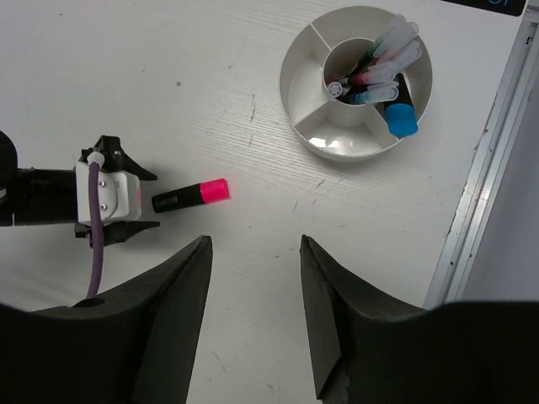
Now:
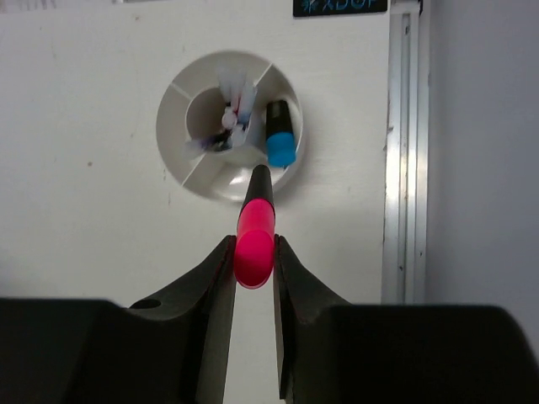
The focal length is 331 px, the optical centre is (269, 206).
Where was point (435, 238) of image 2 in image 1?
[497, 244]
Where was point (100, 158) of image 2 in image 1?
[191, 80]
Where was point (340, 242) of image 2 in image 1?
[407, 224]
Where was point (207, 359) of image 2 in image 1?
on the gripper
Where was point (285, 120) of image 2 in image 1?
[406, 93]
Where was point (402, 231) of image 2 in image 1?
[464, 230]
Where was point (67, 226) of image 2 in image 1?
[139, 138]
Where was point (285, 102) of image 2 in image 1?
[402, 76]
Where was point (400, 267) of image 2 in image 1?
[452, 262]
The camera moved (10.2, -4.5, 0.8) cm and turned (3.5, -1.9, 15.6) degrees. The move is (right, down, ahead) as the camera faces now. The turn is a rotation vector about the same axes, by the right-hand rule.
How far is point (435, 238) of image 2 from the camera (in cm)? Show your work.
Match in image 1: (497, 244)
Lens distortion: small
With the camera's turn undone = (497, 244) rotated by (-3.5, 1.9, -15.6) degrees = (519, 199)
Shift in x = 519 - 435 = 84 px
Pixels from centre = 519 - 269 = 250 px
Depth = (focal length × move right - pixels from centre × move ahead) / shift = (331 × 10.2 - 250 × 0.8) / 84 = (3376.2 - 200) / 84 = 3176.2 / 84 = 37.8 cm
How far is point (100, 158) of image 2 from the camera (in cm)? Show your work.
Match in image 1: (191, 80)
Lens distortion: small
With the camera's turn undone = (191, 80) rotated by (-3.5, 1.9, -15.6) degrees = (176, 127)
Shift in x = 176 - 100 = 76 px
Pixels from centre = 176 - 269 = -93 px
Depth = (focal length × move right - pixels from centre × move ahead) / shift = (331 × 10.2 - (-93) × 0.8) / 76 = (3376.2 - (-74.4)) / 76 = 3450.6 / 76 = 45.4 cm
